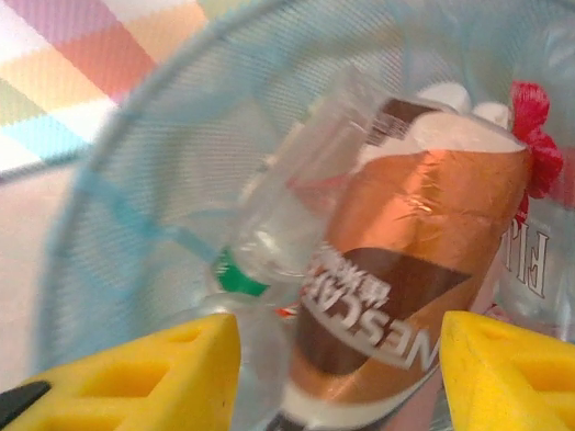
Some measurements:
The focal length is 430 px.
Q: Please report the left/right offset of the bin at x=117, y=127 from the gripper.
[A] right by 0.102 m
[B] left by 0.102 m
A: B
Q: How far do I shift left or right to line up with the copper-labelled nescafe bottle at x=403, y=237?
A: Right by 0.020 m
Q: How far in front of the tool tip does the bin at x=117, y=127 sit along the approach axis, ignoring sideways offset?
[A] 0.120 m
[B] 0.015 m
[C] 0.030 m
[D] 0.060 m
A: A
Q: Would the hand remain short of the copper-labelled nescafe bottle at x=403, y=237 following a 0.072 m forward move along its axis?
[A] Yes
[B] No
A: B
